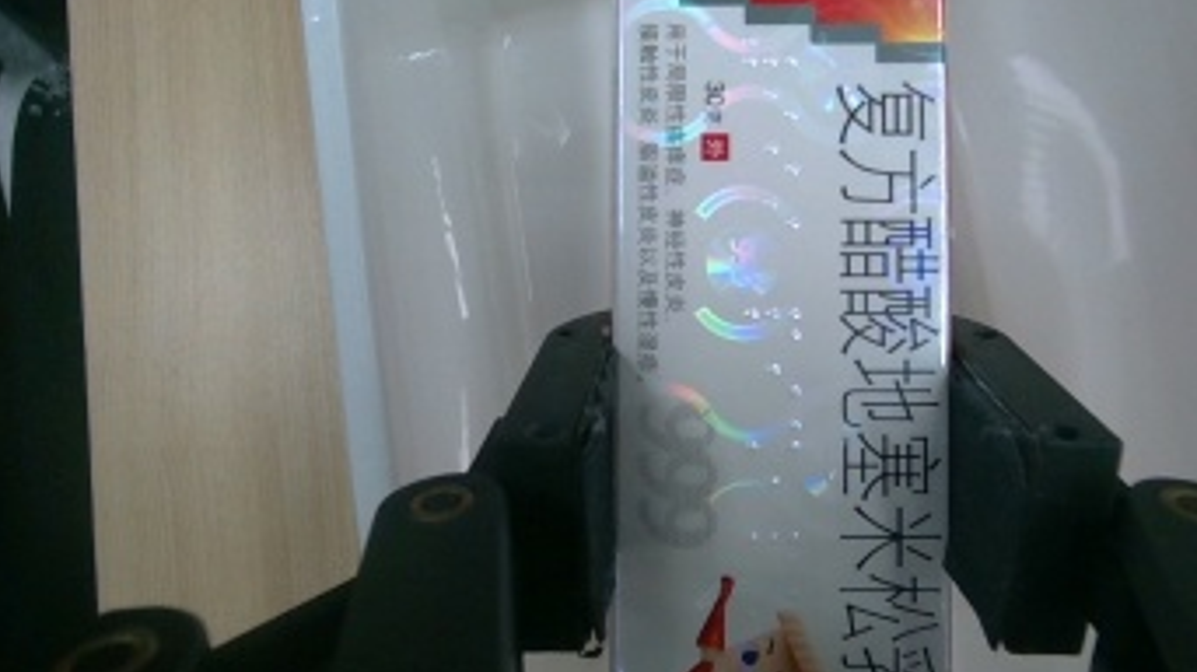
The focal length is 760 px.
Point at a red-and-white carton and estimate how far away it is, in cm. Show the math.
Position in the image: (778, 260)
Opposite edges: (614, 328), (946, 328)
Apparent size = 946 - 614 = 332 px
Real size ≈ 3.9 cm
Distance = focal length * real size / apparent size = 760 * 3.9 / 332 = 8.9 cm
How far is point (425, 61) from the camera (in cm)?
27.3
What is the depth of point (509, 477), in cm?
7.2
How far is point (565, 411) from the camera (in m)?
0.08
